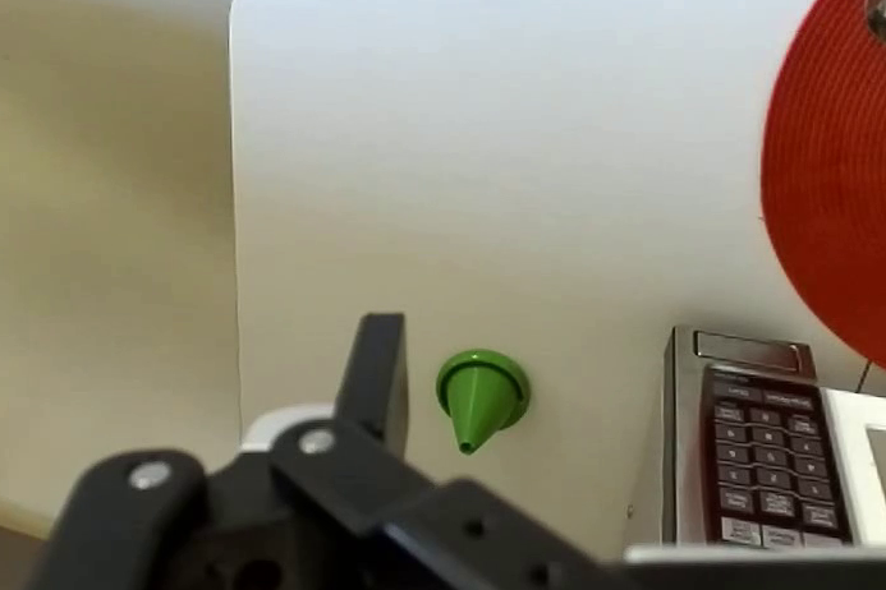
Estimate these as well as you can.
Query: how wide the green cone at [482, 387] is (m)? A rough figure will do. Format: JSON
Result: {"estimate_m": 0.06}
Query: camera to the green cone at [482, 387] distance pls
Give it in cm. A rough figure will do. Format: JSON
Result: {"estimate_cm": 67}
